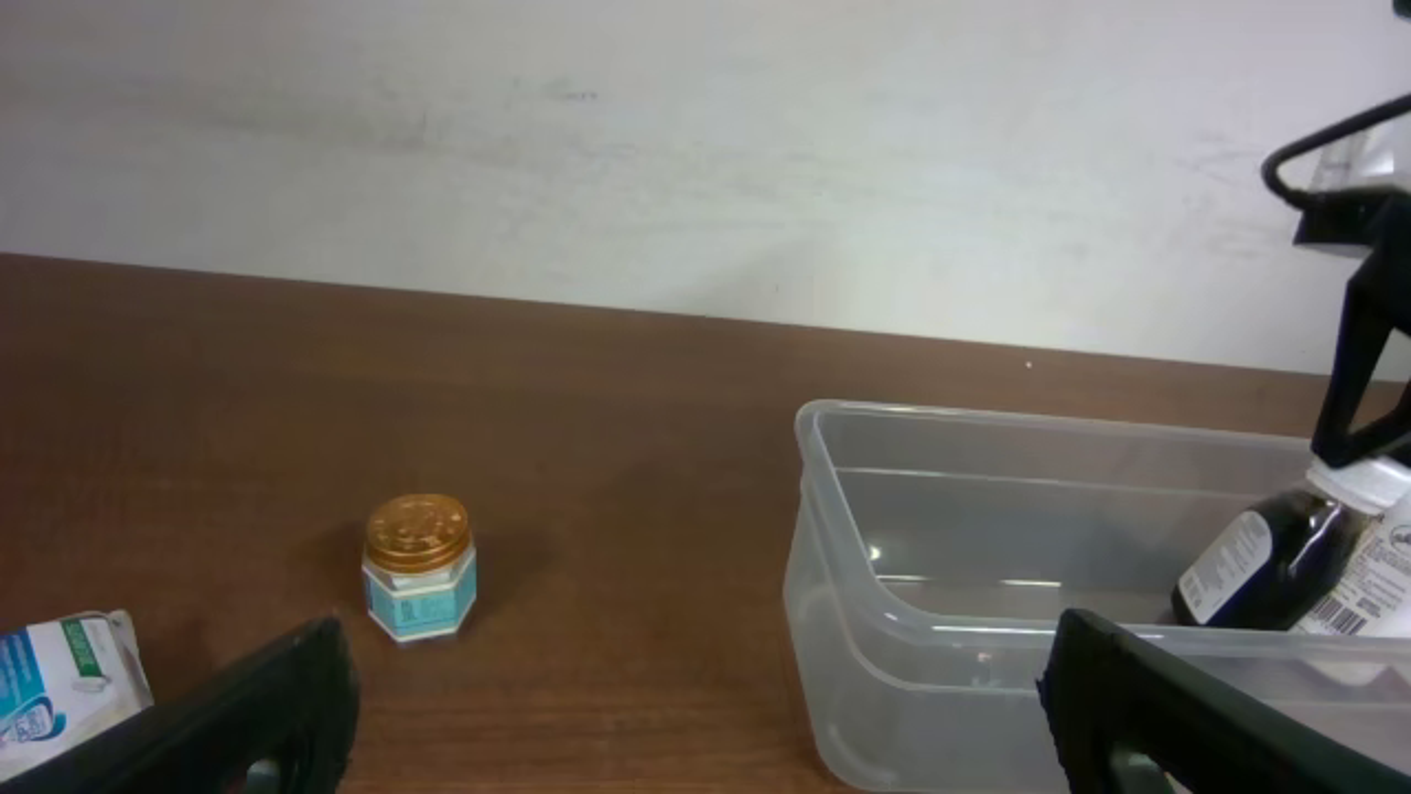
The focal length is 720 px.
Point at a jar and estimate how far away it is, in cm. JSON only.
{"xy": [419, 550], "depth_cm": 27.5}
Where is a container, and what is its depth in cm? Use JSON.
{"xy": [986, 519], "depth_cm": 34.9}
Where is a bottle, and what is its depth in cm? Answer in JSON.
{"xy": [1271, 565], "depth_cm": 31.1}
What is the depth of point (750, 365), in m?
0.568
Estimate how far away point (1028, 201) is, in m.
0.617
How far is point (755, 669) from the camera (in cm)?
30.9
